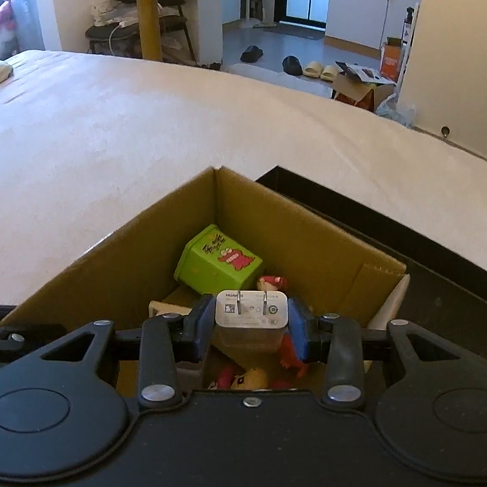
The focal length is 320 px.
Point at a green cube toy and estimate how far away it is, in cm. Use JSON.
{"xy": [213, 264], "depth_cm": 21.1}
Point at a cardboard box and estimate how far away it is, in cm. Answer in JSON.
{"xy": [336, 272], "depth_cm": 19.6}
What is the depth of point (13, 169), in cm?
38.5
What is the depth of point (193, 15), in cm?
140.1
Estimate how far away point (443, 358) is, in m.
0.067
